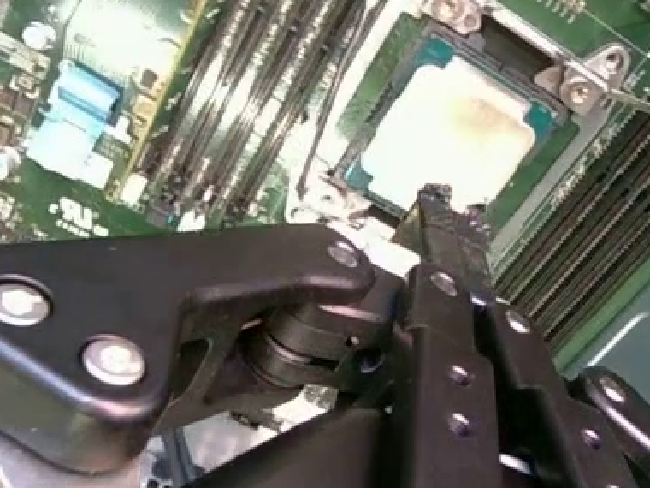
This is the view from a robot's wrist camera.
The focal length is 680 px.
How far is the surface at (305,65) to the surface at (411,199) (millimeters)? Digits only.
52
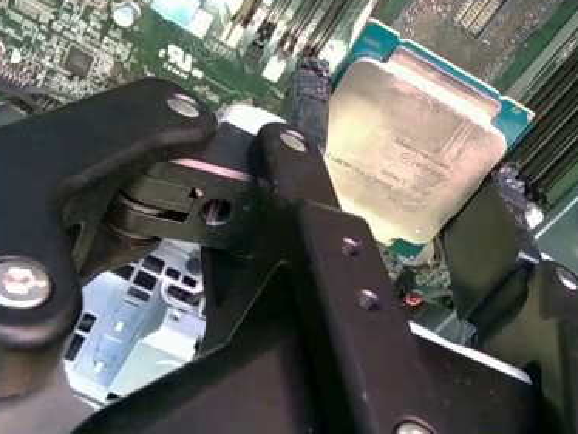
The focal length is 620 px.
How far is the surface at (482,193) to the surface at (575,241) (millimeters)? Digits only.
141
